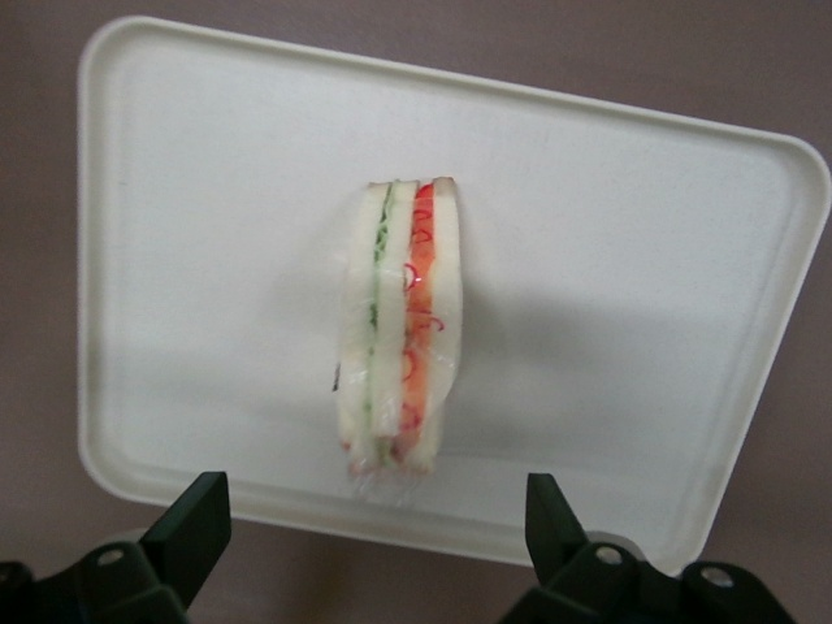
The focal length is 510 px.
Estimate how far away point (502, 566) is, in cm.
32.0
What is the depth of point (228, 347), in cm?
28.8
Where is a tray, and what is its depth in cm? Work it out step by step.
Position in the image: (196, 234)
Edges: (79, 248), (767, 373)
Apparent size = √((767 − 79)² + (373 − 248)²) = 699 px
Physical size ≈ 38.5 cm
Depth = focal length × physical size / apparent size = 510 × 38.5 / 699 = 28.1 cm
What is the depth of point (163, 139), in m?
0.26
